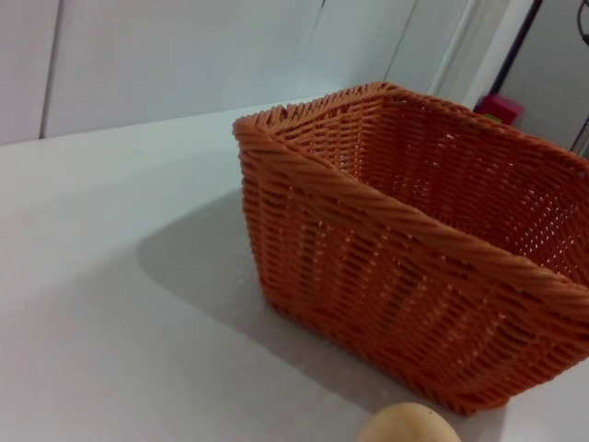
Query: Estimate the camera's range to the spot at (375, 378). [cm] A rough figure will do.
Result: 29
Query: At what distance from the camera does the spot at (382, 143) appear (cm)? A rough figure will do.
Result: 46
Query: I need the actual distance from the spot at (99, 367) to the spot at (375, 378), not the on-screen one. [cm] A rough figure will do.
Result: 14
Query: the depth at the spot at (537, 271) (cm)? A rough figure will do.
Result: 21
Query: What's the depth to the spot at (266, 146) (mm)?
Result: 241
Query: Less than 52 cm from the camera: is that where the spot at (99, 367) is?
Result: yes
